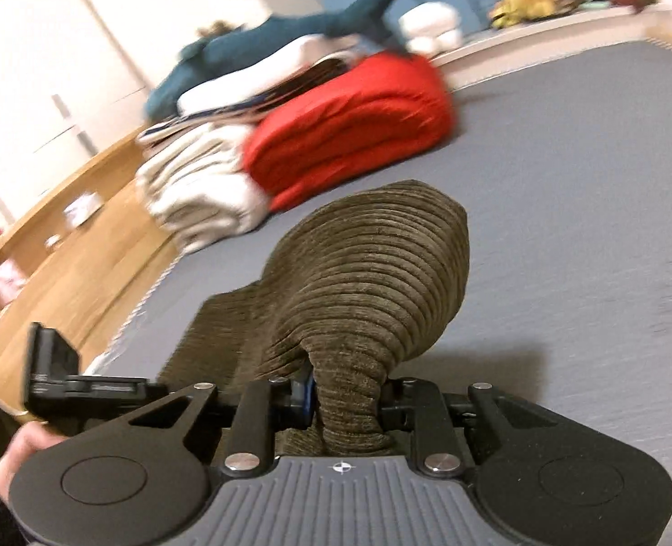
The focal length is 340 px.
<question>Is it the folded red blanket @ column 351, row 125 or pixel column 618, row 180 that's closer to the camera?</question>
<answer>pixel column 618, row 180</answer>
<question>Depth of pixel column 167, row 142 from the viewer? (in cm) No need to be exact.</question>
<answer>109 cm</answer>
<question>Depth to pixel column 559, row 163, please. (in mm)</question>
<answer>424 mm</answer>
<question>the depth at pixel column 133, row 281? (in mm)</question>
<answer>1200 mm</answer>
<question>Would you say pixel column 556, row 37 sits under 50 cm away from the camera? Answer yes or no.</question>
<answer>no</answer>
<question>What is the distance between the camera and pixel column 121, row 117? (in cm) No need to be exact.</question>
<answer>130 cm</answer>
